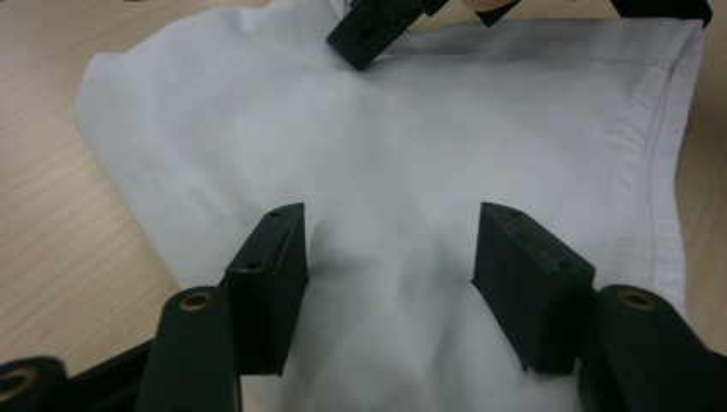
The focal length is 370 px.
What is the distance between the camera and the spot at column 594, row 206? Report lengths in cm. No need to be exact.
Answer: 13
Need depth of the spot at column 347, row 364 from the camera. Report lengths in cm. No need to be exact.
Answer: 9
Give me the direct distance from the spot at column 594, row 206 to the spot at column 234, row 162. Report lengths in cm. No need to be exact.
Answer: 14
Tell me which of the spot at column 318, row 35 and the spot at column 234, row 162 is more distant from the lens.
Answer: spot at column 318, row 35
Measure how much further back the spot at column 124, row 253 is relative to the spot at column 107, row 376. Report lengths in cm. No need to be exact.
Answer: 8
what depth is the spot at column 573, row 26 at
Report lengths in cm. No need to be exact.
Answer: 19
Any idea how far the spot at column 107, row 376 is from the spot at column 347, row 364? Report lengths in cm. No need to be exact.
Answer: 5
